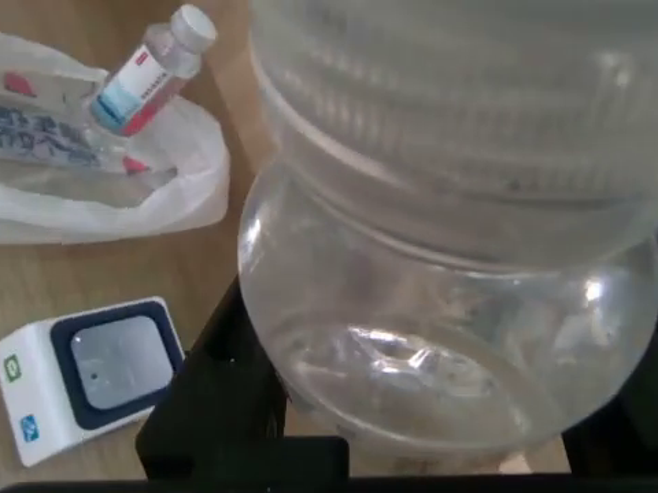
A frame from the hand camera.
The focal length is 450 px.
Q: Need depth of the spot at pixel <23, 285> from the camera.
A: About 394 millimetres from the camera.
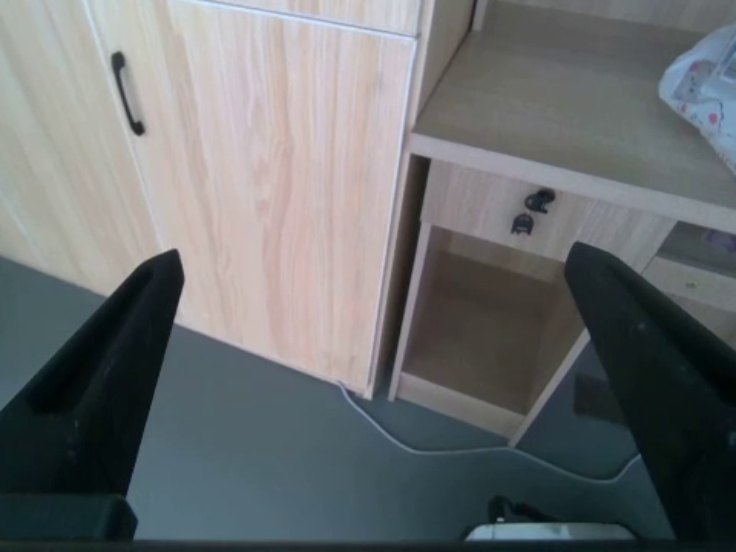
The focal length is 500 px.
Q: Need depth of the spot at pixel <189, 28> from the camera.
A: About 561 millimetres from the camera.
